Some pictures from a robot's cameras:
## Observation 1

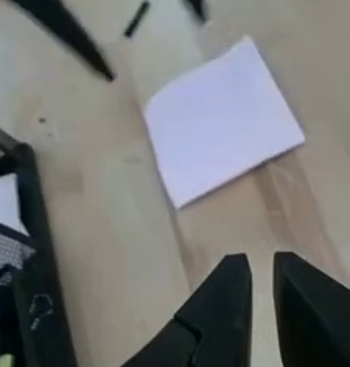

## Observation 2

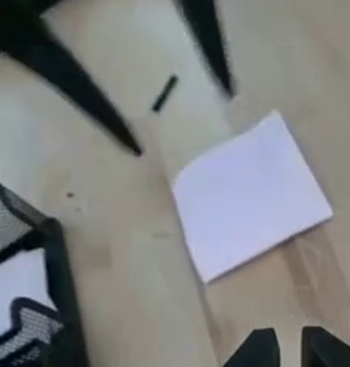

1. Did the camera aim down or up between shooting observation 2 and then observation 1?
Down.
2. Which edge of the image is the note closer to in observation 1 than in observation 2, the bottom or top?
Top.
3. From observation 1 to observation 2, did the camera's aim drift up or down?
Up.
